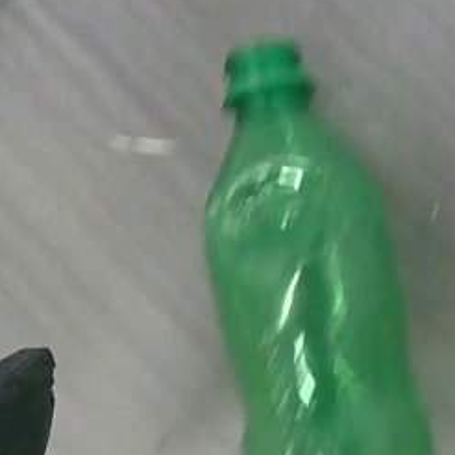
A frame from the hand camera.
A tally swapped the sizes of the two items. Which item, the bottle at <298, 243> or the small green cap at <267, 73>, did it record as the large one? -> the small green cap
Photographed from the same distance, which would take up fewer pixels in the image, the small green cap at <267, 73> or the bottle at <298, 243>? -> the small green cap
